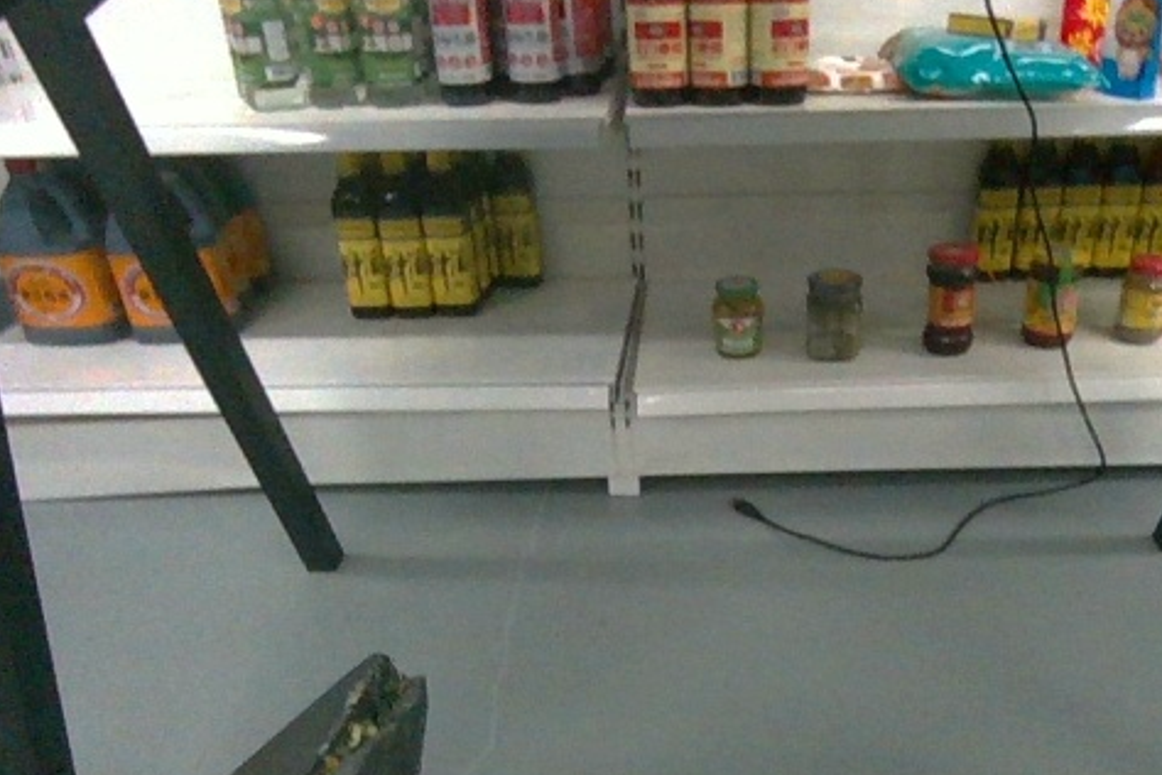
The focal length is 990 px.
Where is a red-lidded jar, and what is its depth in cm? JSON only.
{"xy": [952, 261], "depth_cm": 124.5}
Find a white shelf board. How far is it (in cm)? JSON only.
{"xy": [543, 349], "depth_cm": 134.7}
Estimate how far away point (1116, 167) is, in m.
1.483
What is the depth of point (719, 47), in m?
1.132
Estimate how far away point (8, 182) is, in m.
1.274
